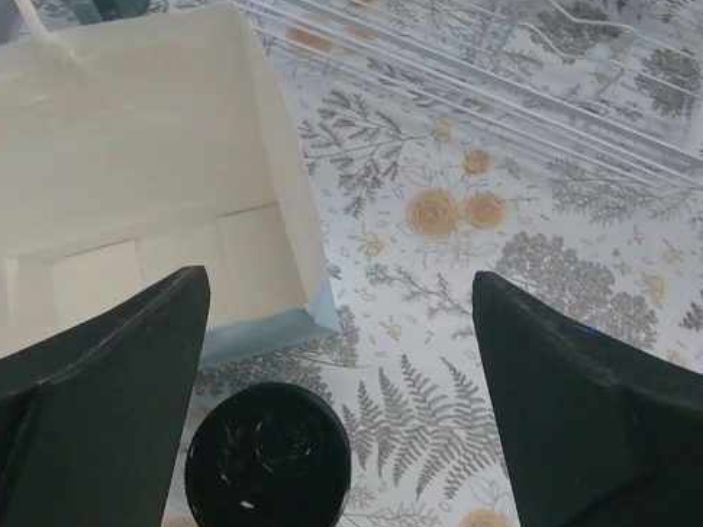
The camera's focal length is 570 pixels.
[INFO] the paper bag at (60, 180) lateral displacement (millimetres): 147 to the left
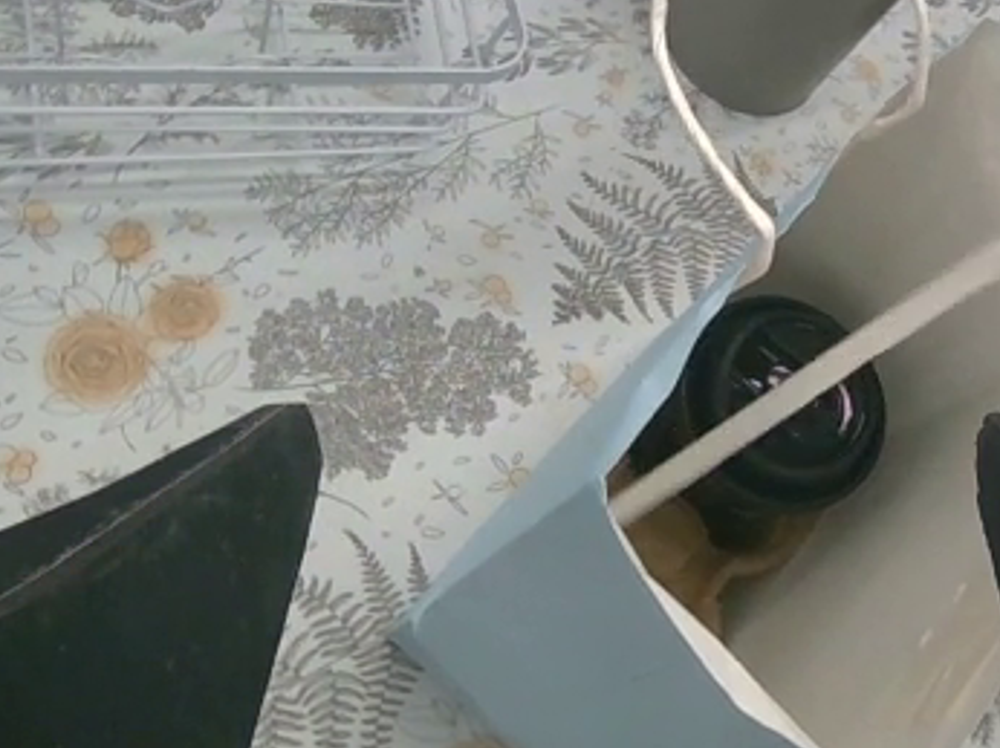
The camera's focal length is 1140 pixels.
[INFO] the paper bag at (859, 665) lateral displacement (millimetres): 64 to the right
